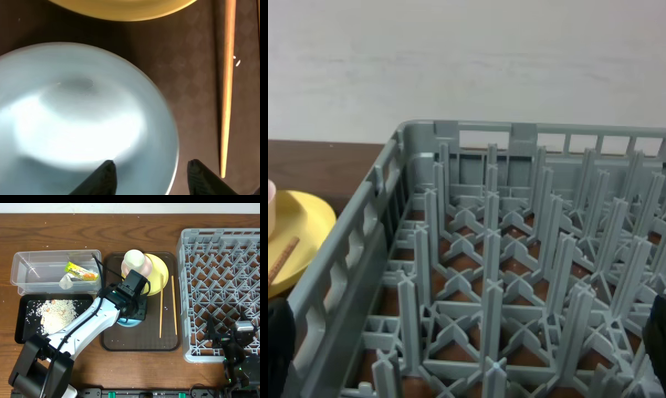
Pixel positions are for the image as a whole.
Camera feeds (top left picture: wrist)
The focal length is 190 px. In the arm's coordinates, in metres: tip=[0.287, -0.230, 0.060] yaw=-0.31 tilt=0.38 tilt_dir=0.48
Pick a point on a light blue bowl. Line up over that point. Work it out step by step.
Light blue bowl: at (63, 121)
Where the gripper would land: (130, 134)
Offset right in the image ≈ -0.048 m
Offset up in the image ≈ 0.013 m
Image right, in the arm's axes = (cos(yaw), sin(yaw)) = (cos(-0.31), sin(-0.31)) = (0.952, -0.305)
Image up, in the arm's axes = (-sin(yaw), cos(yaw)) = (0.305, 0.952)
Move = offset right · image right + offset up · image up = -0.048 · (0.952, -0.305) + 0.013 · (0.305, 0.952) = (-0.042, 0.027) m
Goal = tip + move = (0.287, -0.230) + (-0.042, 0.027) = (0.245, -0.203) m
Length of the move = √((-0.042)² + 0.027²) = 0.050 m
Already lined up (within 0.02 m)? 0.050 ≥ 0.02, so no
